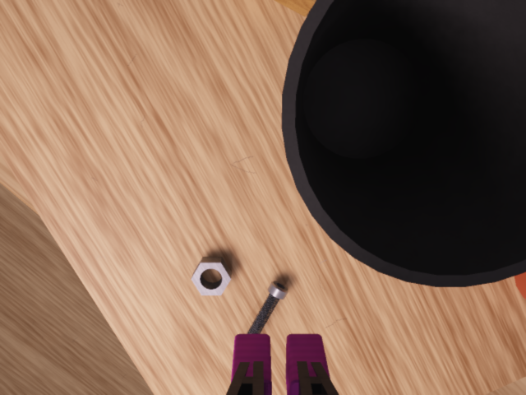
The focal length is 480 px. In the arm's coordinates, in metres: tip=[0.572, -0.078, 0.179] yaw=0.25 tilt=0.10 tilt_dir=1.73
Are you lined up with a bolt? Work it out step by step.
Bolt: pixel (268, 306)
Going straight down, the gripper lands at: (269, 258)
Error right in the picture ~ -0.001 m
Error up in the picture ~ -0.021 m
Picture right, in the arm's axes = (cos(yaw), sin(yaw)) = (cos(0.25), sin(0.25)) = (0.969, 0.247)
Picture up, in the arm's axes = (-sin(yaw), cos(yaw)) = (-0.247, 0.969)
Move = error right * picture right + error up * picture up = -0.001 * (0.969, 0.247) + (-0.021) * (-0.247, 0.969) = (0.004, -0.021) m
Goal = tip + move = (0.572, -0.078) + (0.004, -0.021) = (0.576, -0.099) m
Distance to move = sqrt(0.004**2 + (-0.021)**2) = 0.021 m
Lined up (within 0.02 m)? 0.021 >= 0.02, so no
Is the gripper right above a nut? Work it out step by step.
Nut: pixel (211, 286)
Going straight down, the gripper lands at: (269, 258)
Error right in the picture ~ -0.028 m
Error up in the picture ~ -0.012 m
Picture right, in the arm's axes = (cos(yaw), sin(yaw)) = (cos(0.25), sin(0.25)) = (0.969, 0.247)
Picture up, in the arm's axes = (-sin(yaw), cos(yaw)) = (-0.247, 0.969)
Move = error right * picture right + error up * picture up = -0.028 * (0.969, 0.247) + (-0.012) * (-0.247, 0.969) = (-0.024, -0.019) m
Goal = tip + move = (0.572, -0.078) + (-0.024, -0.019) = (0.548, -0.097) m
Distance to move = sqrt((-0.024)**2 + (-0.019)**2) = 0.031 m
Lined up (within 0.02 m)? 0.031 >= 0.02, so no
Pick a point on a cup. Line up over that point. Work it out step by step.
Cup: pixel (413, 134)
Going straight down, the gripper lands at: (269, 258)
Error right in the picture ~ 0.061 m
Error up in the picture ~ 0.060 m
Picture right, in the arm's axes = (cos(yaw), sin(yaw)) = (cos(0.25), sin(0.25)) = (0.969, 0.247)
Picture up, in the arm's axes = (-sin(yaw), cos(yaw)) = (-0.247, 0.969)
Move = error right * picture right + error up * picture up = 0.061 * (0.969, 0.247) + 0.060 * (-0.247, 0.969) = (0.044, 0.073) m
Goal = tip + move = (0.572, -0.078) + (0.044, 0.073) = (0.616, -0.005) m
Distance to move = sqrt(0.044**2 + 0.073**2) = 0.085 m
Lined up already (within 0.02 m)? 0.085 >= 0.02, so no
